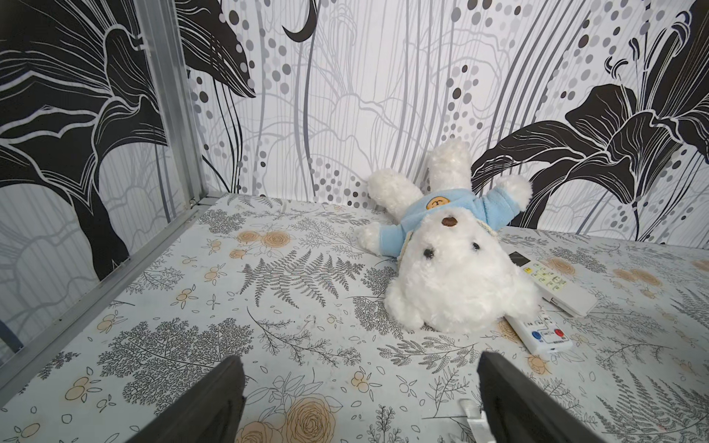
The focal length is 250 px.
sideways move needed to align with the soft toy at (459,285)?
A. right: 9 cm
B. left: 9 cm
A.
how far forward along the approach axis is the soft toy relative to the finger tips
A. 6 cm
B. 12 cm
B.
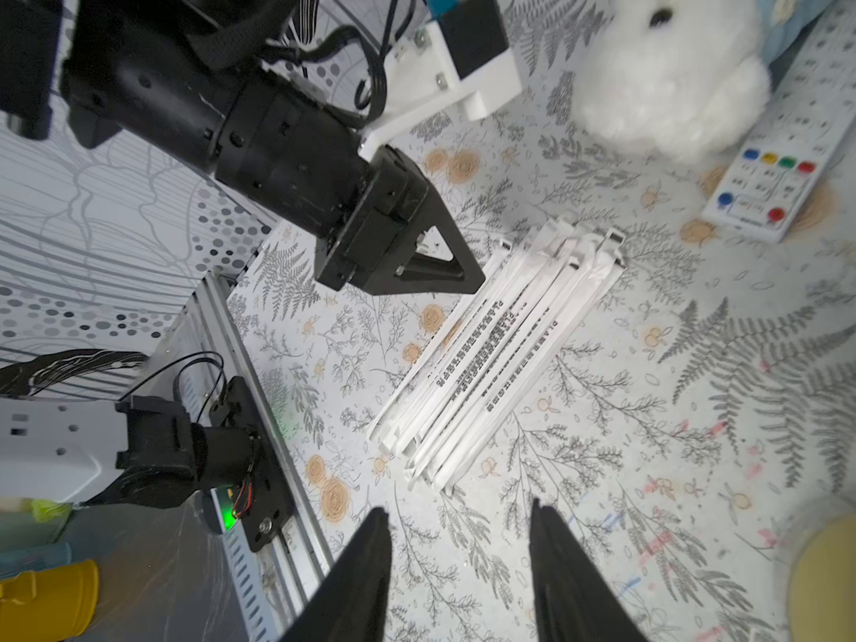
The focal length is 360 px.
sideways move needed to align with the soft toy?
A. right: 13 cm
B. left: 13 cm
A.
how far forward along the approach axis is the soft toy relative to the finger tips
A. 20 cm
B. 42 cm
A.
